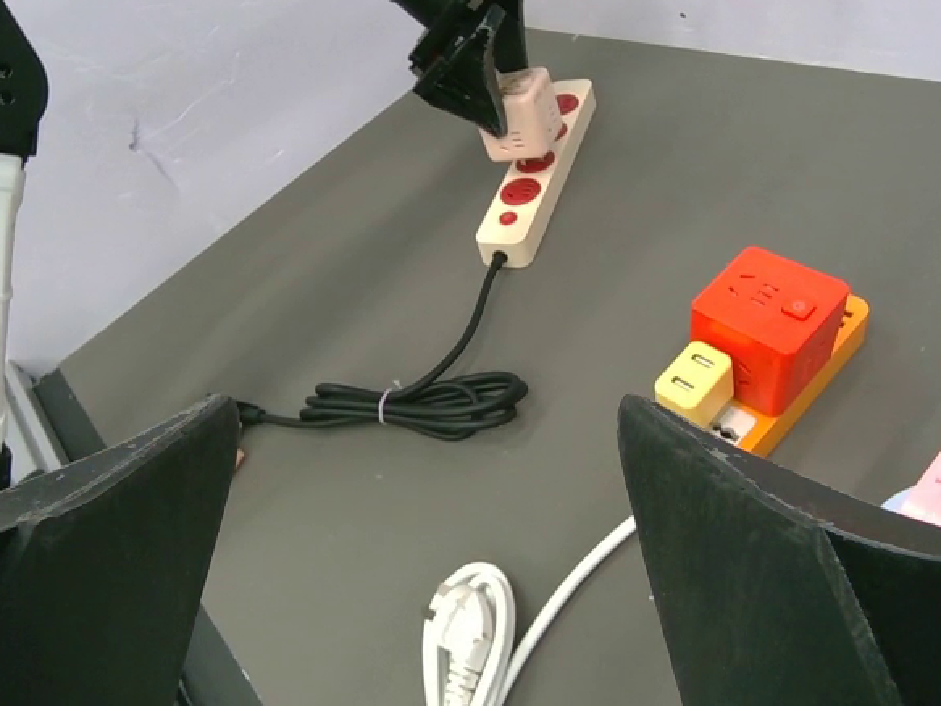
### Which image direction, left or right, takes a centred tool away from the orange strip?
Left.

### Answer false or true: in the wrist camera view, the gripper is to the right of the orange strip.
False.

